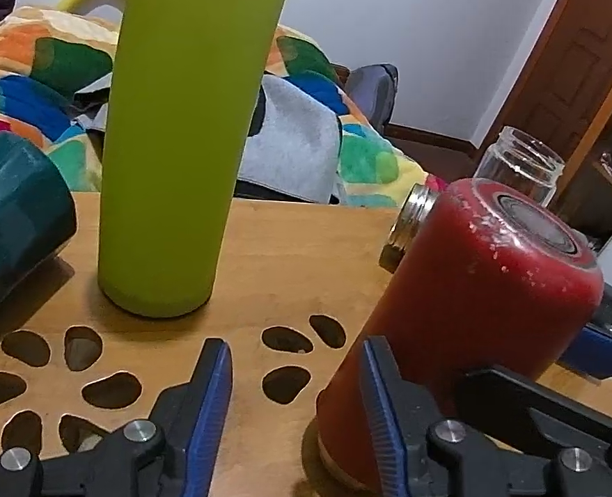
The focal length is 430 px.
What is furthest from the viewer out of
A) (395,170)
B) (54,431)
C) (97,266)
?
(395,170)

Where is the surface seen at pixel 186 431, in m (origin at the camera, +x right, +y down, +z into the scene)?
(-0.025, 0.038, 0.082)

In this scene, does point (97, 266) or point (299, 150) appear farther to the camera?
point (299, 150)

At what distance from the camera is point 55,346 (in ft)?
0.565

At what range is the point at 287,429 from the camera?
18.1 cm

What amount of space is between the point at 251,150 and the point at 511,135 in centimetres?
26.6

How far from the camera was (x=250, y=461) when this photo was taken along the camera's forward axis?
0.163 m

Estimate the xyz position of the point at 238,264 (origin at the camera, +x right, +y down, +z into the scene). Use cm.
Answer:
(-4.1, 1.0, 26.1)

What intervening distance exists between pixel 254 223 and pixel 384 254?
0.101m

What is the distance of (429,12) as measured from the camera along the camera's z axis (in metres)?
1.814

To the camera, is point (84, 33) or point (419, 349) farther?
point (84, 33)

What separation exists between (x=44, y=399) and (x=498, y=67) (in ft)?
8.771

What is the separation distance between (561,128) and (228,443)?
2427mm

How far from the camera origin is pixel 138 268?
0.187m

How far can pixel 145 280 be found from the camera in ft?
0.625

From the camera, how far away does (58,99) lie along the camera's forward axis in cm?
55.3

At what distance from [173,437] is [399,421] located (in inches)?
1.87

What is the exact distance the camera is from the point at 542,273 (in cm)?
9.2

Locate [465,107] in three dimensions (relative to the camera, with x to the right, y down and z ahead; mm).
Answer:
(958, -842, 2348)

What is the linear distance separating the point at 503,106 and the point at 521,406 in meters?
2.663

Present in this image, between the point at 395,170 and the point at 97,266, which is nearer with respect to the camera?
the point at 97,266

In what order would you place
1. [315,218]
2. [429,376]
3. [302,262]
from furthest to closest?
[315,218], [302,262], [429,376]

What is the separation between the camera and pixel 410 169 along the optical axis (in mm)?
640
